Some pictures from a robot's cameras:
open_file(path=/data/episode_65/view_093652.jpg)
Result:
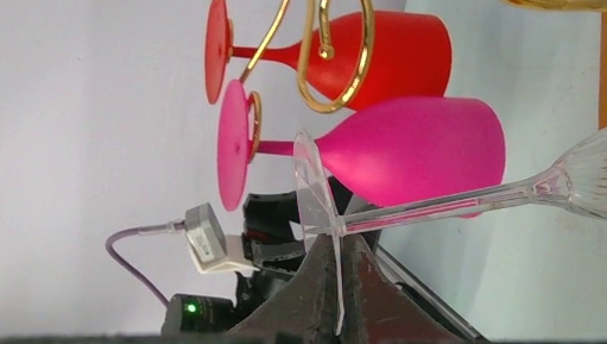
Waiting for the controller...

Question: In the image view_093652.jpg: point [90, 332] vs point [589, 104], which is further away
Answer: Point [90, 332] is further.

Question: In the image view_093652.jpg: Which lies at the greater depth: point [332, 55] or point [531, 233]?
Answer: It would be point [531, 233].

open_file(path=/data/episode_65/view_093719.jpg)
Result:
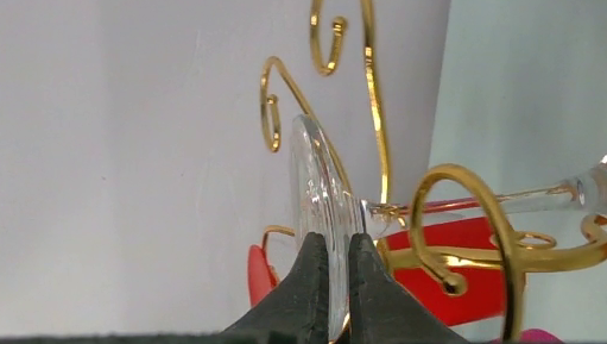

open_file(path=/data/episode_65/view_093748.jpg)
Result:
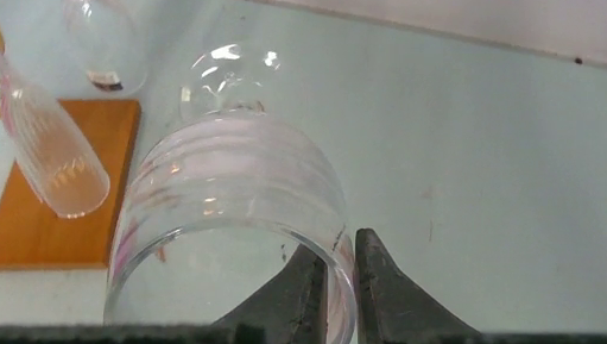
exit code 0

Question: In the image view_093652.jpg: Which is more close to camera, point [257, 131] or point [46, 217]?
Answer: Point [257, 131] is nearer.

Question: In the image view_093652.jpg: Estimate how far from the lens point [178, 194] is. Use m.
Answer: Maybe 0.798 m.

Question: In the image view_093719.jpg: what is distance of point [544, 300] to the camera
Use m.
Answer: I'd say 0.539 m.

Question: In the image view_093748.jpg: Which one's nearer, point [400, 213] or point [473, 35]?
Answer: It's point [400, 213].

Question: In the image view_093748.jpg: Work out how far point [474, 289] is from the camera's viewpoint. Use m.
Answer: That's 0.514 m.

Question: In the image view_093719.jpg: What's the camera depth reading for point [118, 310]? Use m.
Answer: Around 0.729 m.

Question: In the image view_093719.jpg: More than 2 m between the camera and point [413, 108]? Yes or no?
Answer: no

